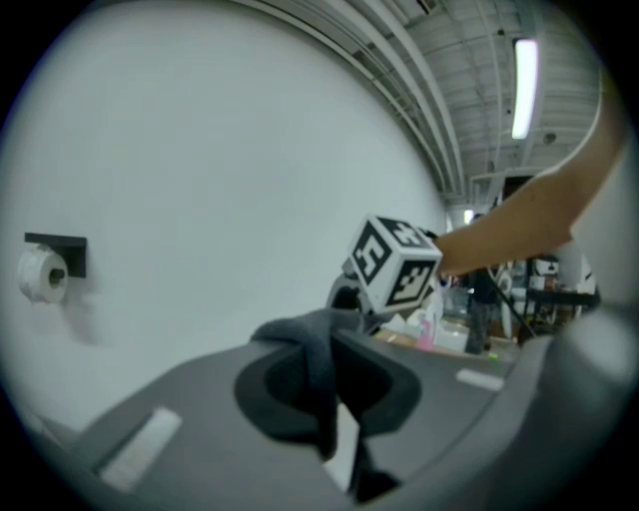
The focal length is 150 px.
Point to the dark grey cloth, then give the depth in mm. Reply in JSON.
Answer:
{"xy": [299, 337], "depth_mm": 83}

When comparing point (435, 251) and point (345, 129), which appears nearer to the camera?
point (435, 251)

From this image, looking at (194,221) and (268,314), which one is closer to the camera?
(194,221)

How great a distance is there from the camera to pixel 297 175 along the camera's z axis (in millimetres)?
474

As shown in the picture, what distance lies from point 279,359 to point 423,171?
2.363 m

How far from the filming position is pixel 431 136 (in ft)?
4.189

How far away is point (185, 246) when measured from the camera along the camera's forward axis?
289 mm

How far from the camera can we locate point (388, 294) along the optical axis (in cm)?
12.1

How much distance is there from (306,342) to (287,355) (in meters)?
0.017

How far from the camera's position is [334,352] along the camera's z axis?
0.090 meters

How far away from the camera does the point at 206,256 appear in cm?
32.2

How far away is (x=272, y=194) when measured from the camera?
42.5cm

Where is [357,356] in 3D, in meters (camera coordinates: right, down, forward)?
(0.020, 0.054, 0.071)

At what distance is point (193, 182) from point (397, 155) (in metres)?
1.385

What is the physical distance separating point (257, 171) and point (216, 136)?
0.160m

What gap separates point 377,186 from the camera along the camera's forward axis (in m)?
0.804

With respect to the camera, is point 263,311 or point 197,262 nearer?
point 197,262

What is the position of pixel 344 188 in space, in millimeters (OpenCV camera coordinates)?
(110, -301, 624)
